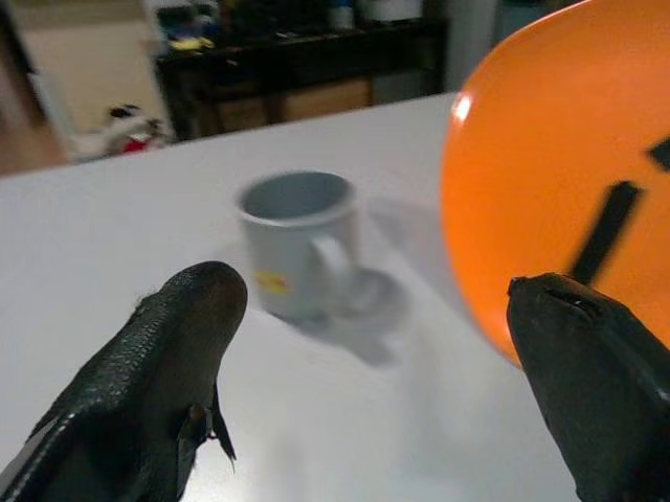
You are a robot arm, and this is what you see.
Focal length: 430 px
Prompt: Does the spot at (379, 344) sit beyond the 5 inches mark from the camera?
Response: Yes

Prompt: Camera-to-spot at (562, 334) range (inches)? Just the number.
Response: 3.1

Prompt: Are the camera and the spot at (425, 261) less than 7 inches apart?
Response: No

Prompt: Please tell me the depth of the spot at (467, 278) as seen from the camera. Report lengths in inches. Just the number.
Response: 11.5

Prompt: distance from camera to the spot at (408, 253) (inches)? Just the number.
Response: 14.1

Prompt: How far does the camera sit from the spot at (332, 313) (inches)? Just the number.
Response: 12.0

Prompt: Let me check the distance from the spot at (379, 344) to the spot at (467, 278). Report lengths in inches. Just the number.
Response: 3.0

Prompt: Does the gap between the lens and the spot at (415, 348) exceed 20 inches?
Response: No

